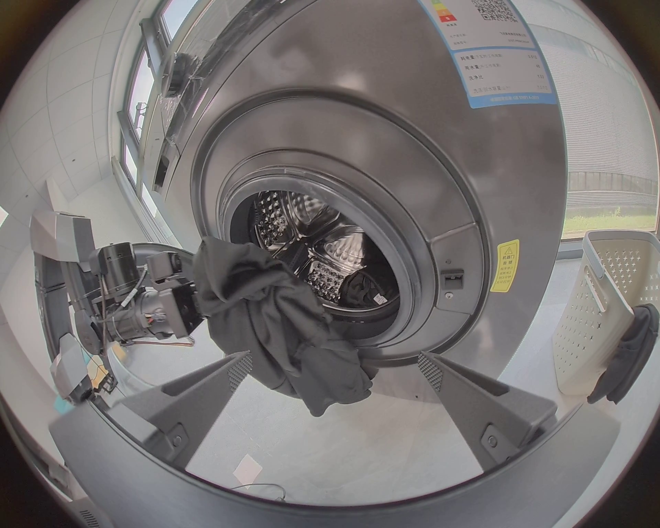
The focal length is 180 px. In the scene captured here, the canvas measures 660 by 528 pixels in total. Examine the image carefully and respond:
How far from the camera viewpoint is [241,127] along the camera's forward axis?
138 millimetres

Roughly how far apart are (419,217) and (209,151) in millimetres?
244

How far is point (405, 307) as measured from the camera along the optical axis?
7.75 inches

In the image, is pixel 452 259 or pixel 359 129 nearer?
pixel 359 129

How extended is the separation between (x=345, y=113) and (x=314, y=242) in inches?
20.17

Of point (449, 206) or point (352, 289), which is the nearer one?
point (449, 206)

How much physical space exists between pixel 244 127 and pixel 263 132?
2.4 centimetres

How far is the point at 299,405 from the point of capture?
52.4 cm

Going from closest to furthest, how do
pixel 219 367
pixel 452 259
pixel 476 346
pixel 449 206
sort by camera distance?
pixel 219 367, pixel 449 206, pixel 452 259, pixel 476 346

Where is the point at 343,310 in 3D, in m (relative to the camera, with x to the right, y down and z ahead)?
(0.029, 0.103, 0.388)

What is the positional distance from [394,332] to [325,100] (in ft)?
0.887

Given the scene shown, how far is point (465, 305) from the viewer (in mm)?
156

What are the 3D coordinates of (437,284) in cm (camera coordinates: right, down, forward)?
(10.7, 2.0, 16.1)

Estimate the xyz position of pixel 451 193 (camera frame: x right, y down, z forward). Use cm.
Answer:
(8.5, -5.0, 10.6)

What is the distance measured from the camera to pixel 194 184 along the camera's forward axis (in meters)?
0.216

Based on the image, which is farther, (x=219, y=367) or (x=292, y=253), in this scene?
(x=292, y=253)

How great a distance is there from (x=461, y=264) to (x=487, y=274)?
24 millimetres

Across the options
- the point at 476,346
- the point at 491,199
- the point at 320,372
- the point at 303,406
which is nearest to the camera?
the point at 491,199

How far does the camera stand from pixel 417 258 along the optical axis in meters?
0.155

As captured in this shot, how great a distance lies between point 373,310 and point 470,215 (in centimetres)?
26.5

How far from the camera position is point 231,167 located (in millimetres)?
179

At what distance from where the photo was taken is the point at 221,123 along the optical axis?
0.445ft

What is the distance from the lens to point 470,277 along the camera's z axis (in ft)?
0.447
